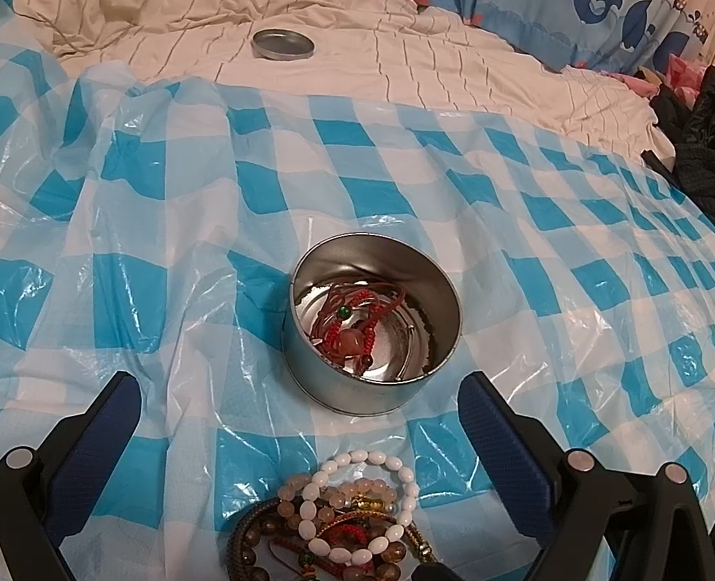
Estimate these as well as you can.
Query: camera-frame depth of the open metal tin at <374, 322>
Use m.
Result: It's 0.230 m away.
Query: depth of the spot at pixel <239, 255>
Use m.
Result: It's 0.219 m away.
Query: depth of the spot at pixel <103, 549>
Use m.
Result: It's 0.116 m away.
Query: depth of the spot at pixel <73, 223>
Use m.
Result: It's 0.182 m away.
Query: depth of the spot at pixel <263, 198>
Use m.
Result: It's 0.274 m away.
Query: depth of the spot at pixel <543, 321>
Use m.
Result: It's 0.274 m away.
